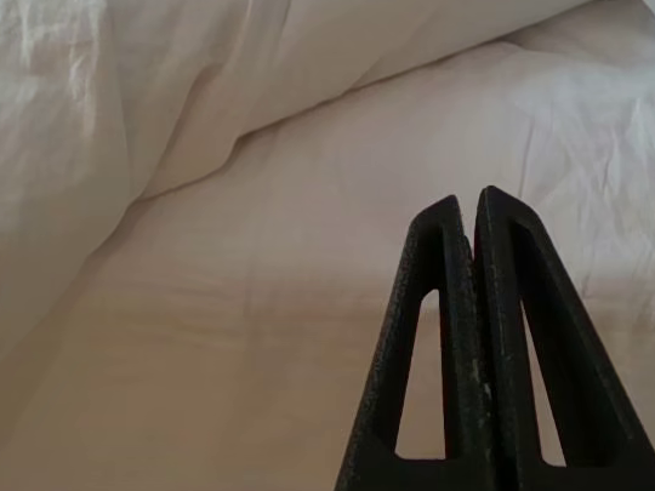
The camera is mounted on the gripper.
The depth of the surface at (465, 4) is forty-six centimetres.
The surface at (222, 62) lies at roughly forty centimetres from the camera.
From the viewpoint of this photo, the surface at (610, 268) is forty centimetres away.
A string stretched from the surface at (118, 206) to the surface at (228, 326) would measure nine centimetres.
